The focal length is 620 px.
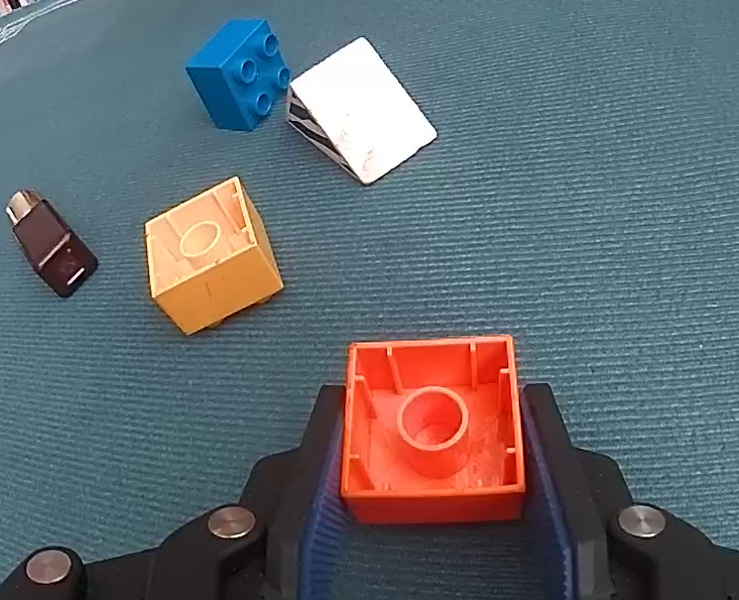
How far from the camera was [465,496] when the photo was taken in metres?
0.102

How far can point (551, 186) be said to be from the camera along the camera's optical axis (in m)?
0.165

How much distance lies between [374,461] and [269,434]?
0.134ft

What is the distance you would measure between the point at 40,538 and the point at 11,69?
0.396 m

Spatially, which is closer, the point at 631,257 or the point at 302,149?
the point at 631,257

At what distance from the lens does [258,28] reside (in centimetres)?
21.2

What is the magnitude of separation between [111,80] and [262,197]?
176mm

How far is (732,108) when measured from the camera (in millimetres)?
160

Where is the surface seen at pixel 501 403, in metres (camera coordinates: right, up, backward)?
(0.024, -0.019, -0.111)

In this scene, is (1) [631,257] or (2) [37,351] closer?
(1) [631,257]

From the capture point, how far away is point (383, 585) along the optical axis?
115 mm

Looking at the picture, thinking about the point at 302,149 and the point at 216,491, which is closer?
the point at 216,491

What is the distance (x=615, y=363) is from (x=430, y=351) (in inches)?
1.73

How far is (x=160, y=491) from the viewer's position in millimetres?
143

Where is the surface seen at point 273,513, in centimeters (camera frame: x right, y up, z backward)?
(-1.4, -3.1, -8.6)

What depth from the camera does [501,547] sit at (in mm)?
112

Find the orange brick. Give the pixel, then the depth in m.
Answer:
[435, 431], 0.112 m

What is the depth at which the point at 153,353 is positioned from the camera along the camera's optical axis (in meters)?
0.172
